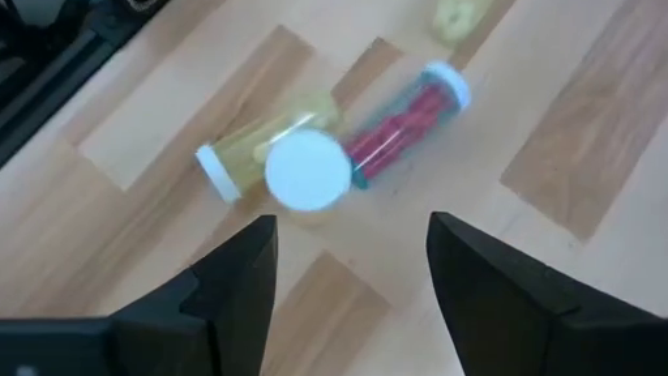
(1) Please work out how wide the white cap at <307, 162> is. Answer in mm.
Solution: 26
